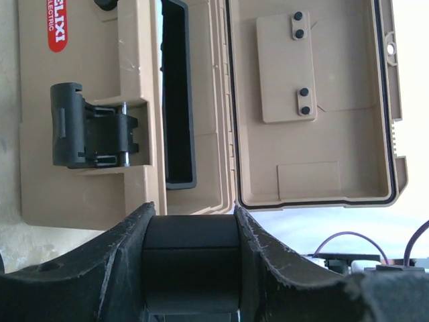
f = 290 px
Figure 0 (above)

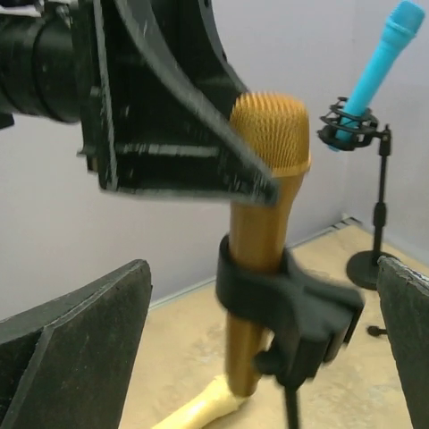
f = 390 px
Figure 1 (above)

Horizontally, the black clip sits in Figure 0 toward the left.
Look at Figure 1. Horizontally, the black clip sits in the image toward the right.
